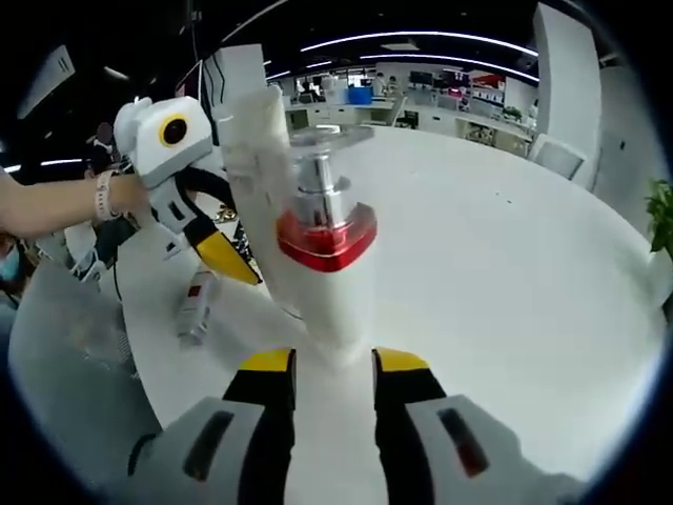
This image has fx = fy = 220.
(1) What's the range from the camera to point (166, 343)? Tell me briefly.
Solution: Somewhere near 18.0 cm.
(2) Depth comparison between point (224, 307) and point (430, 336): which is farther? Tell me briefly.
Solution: Point (224, 307), by depth.
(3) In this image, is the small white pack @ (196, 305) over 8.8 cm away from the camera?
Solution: Yes
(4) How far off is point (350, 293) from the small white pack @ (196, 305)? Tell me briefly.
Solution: Estimated: 17.5 cm.
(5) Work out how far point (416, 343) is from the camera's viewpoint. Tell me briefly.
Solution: Looks like 17.0 cm.
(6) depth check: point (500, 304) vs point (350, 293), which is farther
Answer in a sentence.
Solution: It's point (500, 304).
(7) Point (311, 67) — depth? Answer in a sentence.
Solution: That's 430.8 cm.
